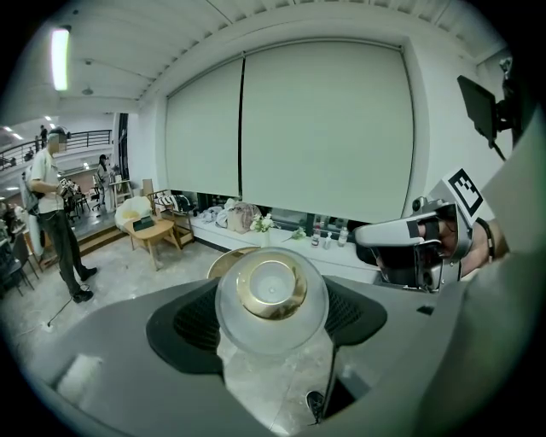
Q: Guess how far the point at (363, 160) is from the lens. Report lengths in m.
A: 0.979m or so.
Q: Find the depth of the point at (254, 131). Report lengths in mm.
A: I'd say 1252mm.
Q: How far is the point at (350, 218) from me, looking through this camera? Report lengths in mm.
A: 1175mm or so.
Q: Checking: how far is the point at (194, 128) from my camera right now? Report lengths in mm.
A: 1512mm, roughly.
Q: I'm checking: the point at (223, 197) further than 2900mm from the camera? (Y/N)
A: N
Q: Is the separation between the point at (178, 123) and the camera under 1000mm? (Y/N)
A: N
